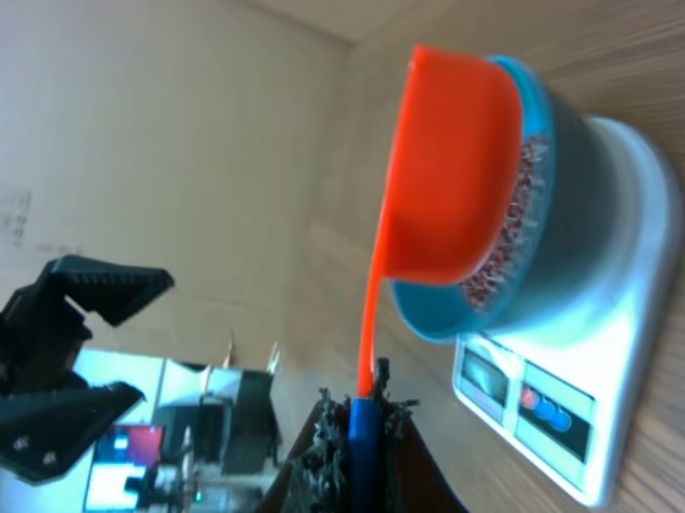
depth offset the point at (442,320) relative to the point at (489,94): 7 in.
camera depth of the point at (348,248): 30 in.
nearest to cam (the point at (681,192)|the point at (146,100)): The point at (681,192).
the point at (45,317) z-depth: 13 in.
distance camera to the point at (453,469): 15 in.
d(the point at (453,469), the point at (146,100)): 33 in.
